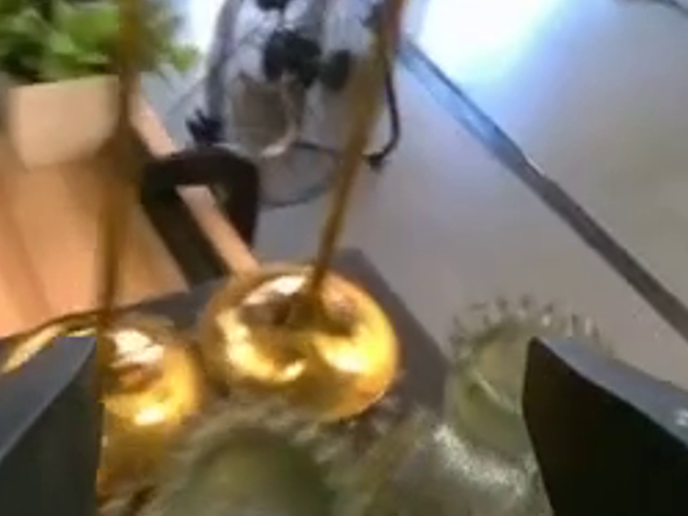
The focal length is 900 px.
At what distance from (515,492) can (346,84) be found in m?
1.563

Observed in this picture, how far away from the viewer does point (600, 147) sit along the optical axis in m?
2.308

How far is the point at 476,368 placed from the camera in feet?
0.649

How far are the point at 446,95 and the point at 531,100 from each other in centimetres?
23.4

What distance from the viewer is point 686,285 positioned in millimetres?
1978

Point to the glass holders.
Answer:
(258, 506)

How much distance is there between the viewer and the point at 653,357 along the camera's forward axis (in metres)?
1.799

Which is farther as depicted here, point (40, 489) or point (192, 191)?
point (192, 191)

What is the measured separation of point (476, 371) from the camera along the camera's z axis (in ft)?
0.647

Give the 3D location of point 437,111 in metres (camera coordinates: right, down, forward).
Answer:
(0.228, -0.368, 2.282)

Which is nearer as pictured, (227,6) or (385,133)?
(227,6)

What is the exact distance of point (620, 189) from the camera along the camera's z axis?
2.192 m

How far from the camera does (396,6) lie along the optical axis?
21.9 cm

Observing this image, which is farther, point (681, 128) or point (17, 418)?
point (681, 128)

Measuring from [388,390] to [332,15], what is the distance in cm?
147.0

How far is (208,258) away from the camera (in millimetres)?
513

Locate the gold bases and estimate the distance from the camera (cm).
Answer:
(299, 340), 29.3 cm

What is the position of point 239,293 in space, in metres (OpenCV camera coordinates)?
(-0.036, 0.012, 0.306)

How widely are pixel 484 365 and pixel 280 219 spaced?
1.636 meters
